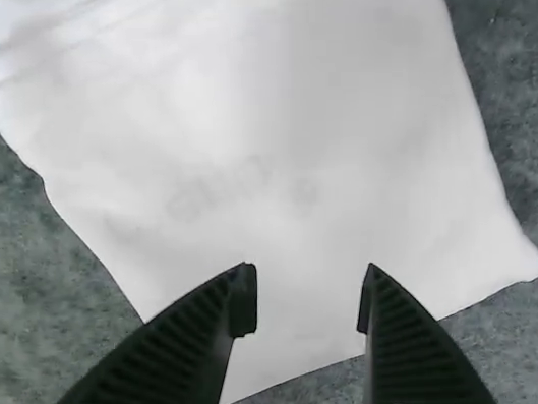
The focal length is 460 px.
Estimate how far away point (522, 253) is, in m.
0.175
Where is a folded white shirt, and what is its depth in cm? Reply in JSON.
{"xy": [258, 131], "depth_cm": 16.5}
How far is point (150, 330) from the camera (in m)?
0.098
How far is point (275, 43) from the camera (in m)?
0.155
